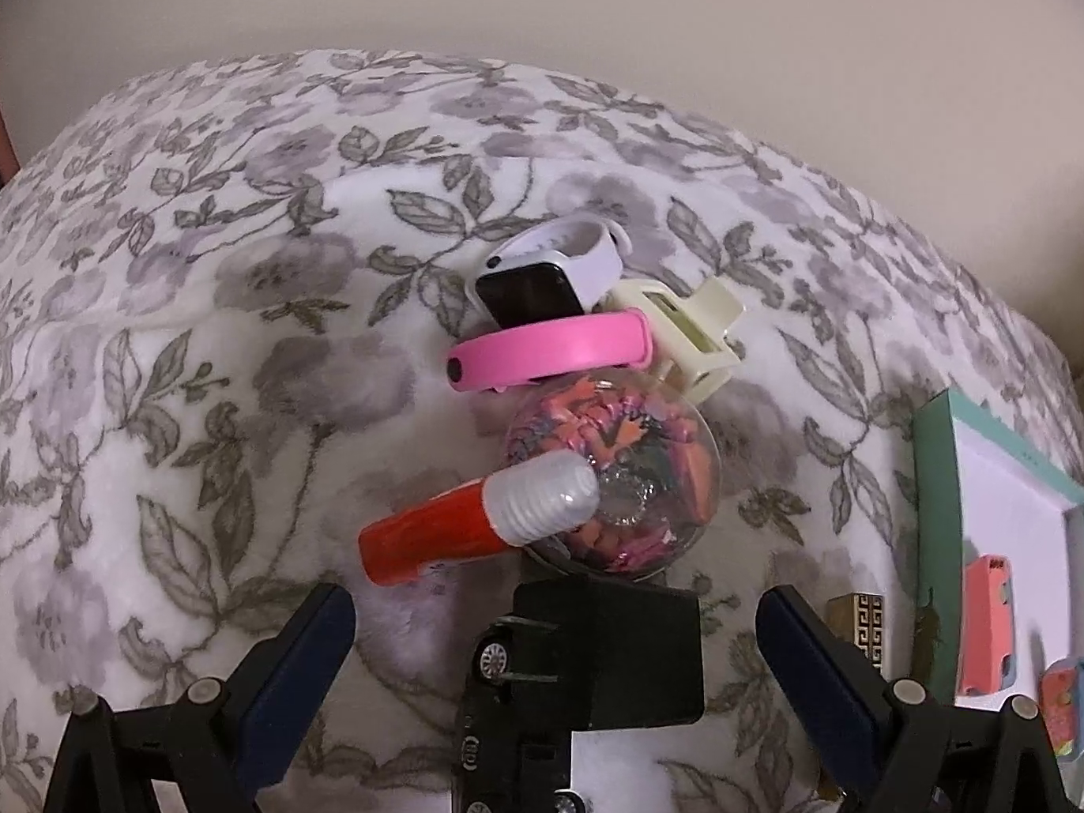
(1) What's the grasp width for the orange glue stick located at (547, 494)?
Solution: The orange glue stick located at (547, 494): about 0.7 inches.
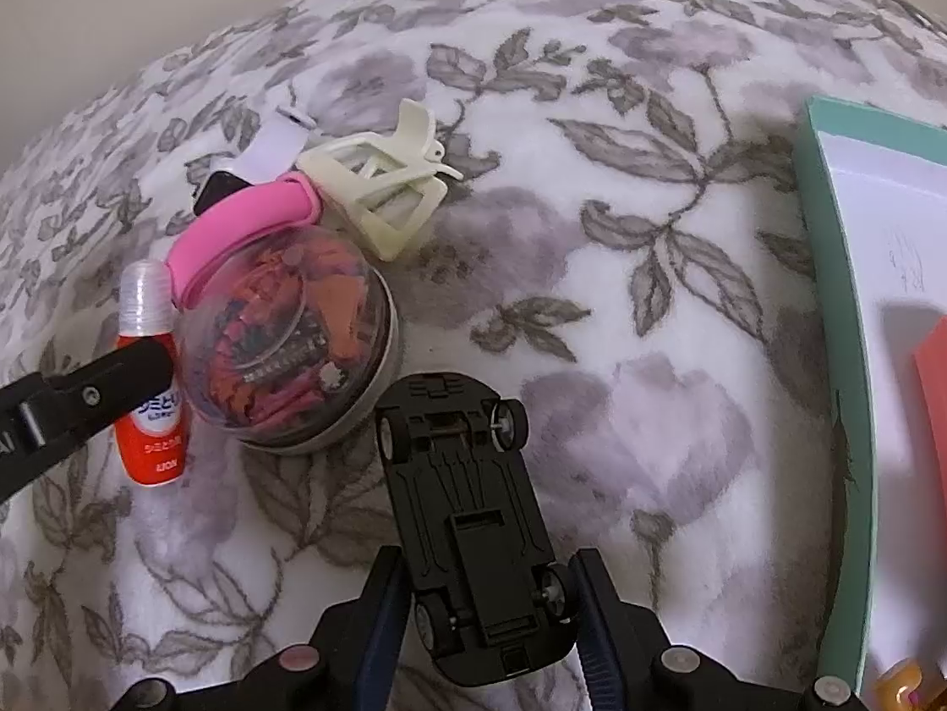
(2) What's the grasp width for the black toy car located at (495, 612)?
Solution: The black toy car located at (495, 612): about 1.2 inches.
